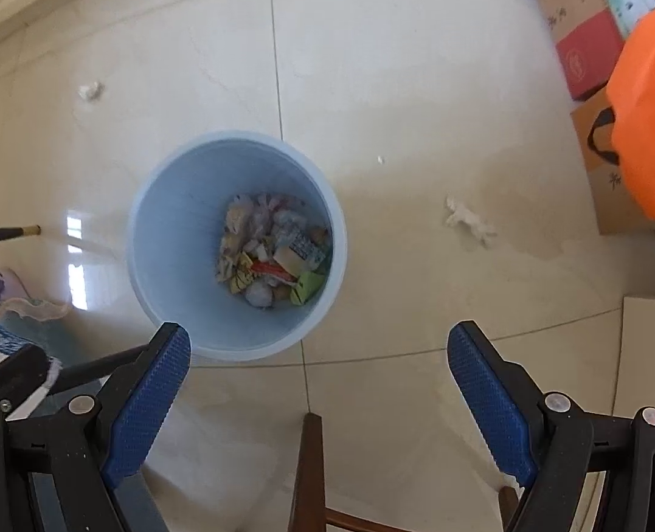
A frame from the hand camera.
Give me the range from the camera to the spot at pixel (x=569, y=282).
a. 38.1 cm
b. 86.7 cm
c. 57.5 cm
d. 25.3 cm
c
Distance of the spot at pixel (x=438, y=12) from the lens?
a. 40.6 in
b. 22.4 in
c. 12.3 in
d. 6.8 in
b
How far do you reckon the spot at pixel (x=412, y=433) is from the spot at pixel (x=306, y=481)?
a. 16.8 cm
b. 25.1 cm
b
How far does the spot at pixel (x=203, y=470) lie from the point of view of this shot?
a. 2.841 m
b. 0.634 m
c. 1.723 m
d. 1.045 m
b
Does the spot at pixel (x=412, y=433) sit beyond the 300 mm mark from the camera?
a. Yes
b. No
a
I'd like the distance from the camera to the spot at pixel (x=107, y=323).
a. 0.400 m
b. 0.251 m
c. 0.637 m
c
